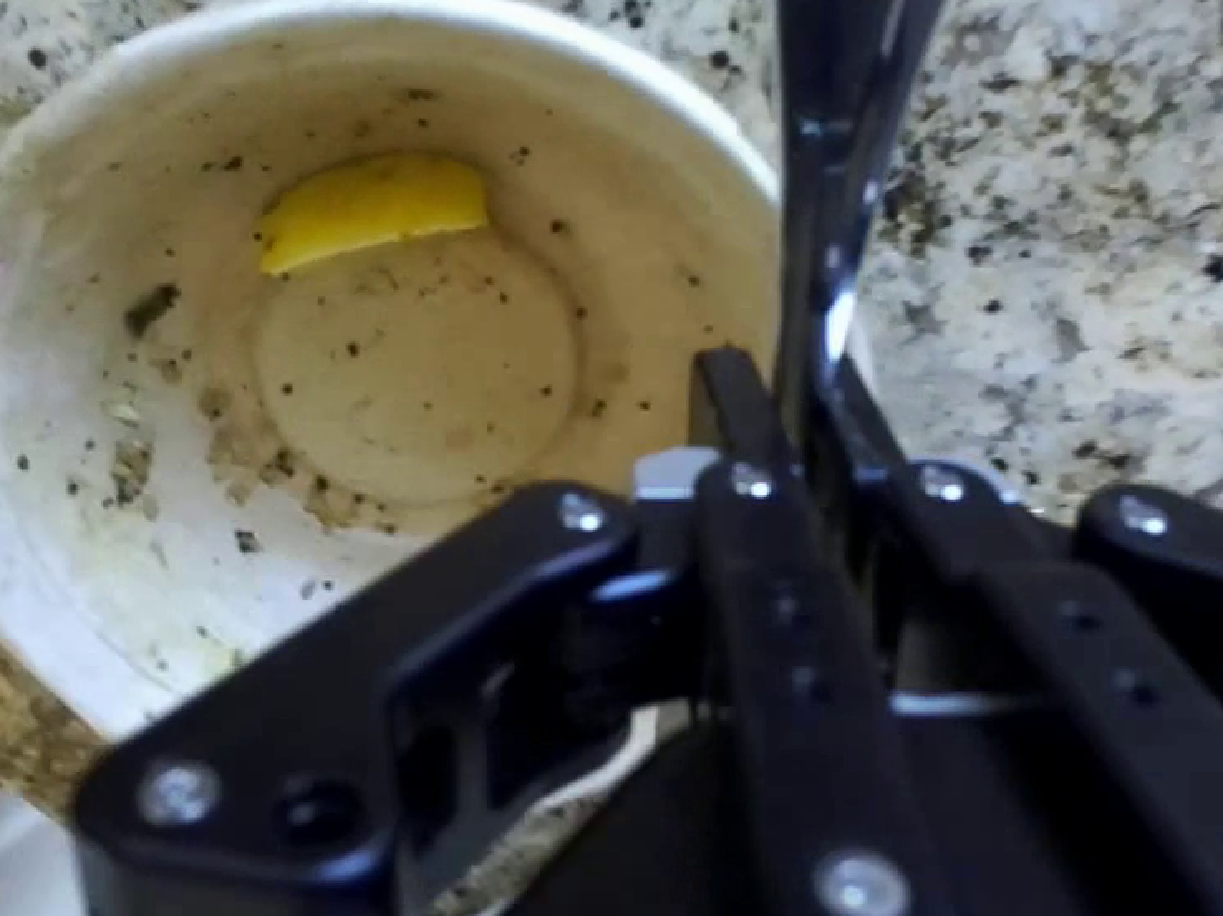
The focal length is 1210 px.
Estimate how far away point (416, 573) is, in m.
0.110
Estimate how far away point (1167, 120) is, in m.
0.298
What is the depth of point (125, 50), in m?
0.223
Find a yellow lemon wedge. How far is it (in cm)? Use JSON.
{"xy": [401, 196], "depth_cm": 28.3}
